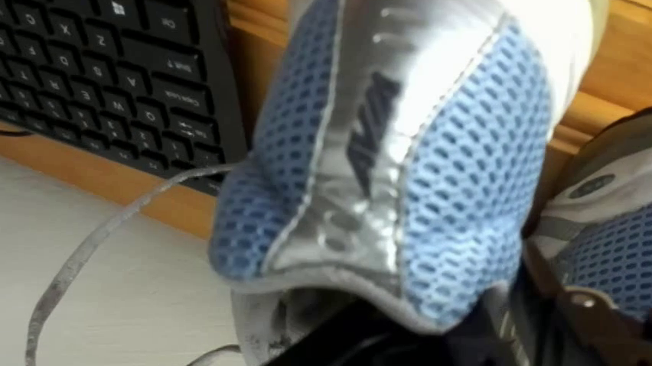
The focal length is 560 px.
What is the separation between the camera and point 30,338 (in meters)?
0.408

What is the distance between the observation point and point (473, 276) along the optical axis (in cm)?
11.1

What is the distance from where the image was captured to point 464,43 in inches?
4.18

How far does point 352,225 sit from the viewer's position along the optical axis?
10.3cm

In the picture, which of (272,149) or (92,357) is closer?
(272,149)

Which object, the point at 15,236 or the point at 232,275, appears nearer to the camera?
the point at 232,275

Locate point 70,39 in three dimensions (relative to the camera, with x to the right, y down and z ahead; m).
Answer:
(-0.114, -0.064, 0.272)

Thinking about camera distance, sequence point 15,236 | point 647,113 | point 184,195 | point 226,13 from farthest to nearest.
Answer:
point 15,236, point 184,195, point 226,13, point 647,113

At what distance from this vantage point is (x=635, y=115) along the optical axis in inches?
7.61

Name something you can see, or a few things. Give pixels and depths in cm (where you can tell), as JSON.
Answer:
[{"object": "black keyboard", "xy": [43, 56], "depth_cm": 29.0}, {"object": "loose lace", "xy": [53, 301]}]

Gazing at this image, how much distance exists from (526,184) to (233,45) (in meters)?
0.161

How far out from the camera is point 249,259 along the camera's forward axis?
108 mm

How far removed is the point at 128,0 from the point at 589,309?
208 mm

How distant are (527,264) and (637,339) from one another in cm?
4.7

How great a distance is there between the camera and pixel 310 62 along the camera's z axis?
112mm

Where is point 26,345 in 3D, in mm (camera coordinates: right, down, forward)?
(-208, 115, 410)

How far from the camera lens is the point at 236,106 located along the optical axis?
26.2 cm
